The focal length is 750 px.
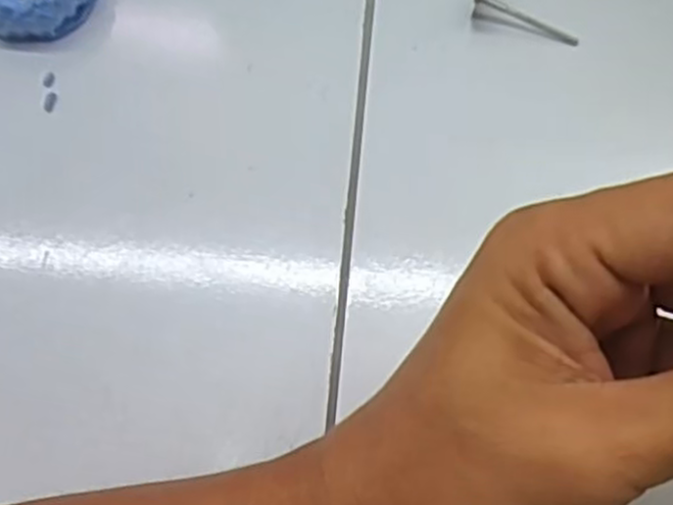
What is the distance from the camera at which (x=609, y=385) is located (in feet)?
0.538

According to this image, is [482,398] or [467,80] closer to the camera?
[482,398]

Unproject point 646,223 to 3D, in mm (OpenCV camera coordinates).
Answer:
(67, -6, 157)

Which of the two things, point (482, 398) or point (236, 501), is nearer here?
point (482, 398)

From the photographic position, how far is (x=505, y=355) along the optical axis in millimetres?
167

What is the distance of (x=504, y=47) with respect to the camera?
31.5 centimetres

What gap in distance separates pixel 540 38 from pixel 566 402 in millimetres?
196

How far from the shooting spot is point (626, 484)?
152 mm

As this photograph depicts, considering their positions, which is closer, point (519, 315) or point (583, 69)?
point (519, 315)

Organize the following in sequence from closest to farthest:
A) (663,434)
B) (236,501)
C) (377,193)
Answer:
(663,434), (236,501), (377,193)

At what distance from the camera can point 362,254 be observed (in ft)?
0.961

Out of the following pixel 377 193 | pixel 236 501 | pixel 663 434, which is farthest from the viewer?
pixel 377 193

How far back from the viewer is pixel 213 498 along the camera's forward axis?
19.6 cm

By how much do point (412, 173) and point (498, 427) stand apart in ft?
0.518

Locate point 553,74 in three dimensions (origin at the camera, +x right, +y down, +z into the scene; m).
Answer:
(0.089, -0.070, 0.309)

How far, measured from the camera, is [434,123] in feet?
1.011

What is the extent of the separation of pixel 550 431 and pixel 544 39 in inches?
8.00

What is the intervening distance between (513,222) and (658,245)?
0.036 m

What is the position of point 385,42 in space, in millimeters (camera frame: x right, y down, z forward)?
(22, -82, 322)

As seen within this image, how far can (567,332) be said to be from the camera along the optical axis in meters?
0.170

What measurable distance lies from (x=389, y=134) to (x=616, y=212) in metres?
0.155

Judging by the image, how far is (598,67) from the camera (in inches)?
12.11

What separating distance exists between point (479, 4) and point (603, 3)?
5.1 cm
